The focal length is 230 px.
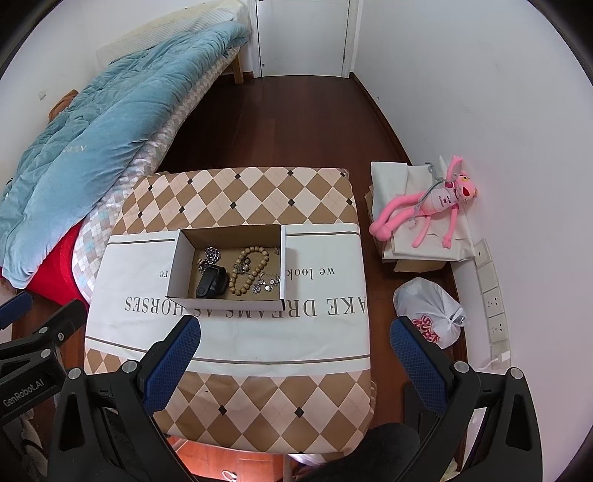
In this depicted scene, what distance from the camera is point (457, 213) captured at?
66.5cm

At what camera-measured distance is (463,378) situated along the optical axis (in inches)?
2.19

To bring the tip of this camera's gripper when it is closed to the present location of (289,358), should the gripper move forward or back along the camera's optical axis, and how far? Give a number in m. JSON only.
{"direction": "forward", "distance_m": 0.198}

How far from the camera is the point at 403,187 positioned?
2.612 feet

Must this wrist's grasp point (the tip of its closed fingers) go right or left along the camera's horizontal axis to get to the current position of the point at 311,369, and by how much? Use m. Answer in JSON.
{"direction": "right", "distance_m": 0.025}

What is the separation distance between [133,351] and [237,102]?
180.8 cm

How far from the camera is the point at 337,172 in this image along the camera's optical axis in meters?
0.498

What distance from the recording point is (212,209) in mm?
451

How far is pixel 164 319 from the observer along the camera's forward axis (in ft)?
1.142

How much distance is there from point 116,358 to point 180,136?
4.842 ft

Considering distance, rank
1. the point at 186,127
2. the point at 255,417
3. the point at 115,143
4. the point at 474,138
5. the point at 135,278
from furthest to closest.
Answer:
the point at 186,127
the point at 474,138
the point at 115,143
the point at 135,278
the point at 255,417

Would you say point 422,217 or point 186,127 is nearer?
point 422,217

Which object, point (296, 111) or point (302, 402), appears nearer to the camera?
point (302, 402)

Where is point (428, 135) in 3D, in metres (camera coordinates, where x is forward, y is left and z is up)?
(0.822, -0.621, 0.539)

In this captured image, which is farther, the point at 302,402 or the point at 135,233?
the point at 135,233

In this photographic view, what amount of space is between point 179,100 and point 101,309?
2.583 ft

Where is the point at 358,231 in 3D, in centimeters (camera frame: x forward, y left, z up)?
(43.3, -12.5, 4.1)

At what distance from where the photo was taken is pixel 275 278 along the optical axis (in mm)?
385

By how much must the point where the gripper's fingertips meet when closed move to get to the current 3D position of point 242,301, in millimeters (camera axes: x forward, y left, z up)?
(171, 72, -31)

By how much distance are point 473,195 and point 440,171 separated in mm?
214

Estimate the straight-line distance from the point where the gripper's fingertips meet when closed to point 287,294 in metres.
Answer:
0.247

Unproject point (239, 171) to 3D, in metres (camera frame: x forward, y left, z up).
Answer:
(0.499, 0.129, 0.189)

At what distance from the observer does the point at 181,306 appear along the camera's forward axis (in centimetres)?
36.0

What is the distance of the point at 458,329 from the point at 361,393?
598mm

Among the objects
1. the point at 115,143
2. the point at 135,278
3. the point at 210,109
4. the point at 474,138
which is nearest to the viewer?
the point at 135,278

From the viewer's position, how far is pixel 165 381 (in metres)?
0.069

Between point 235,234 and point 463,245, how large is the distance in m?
0.770
